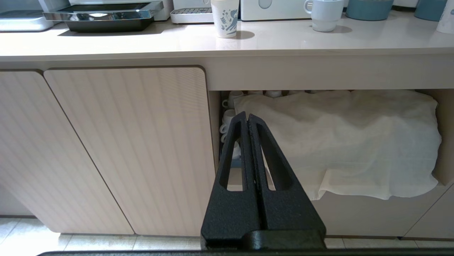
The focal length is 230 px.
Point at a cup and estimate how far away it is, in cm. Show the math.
Pixel: (222, 16)
Opposite edges: (213, 19), (237, 19)
Size in pixels = 237 - 213 = 24 px
Physical size ≈ 5.9 cm
Distance from the camera = focal length × physical size / size in pixels = 230 × 5.9 / 24 = 56.5 cm
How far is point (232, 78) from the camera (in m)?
0.574
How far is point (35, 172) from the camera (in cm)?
83.3
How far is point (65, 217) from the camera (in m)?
1.027
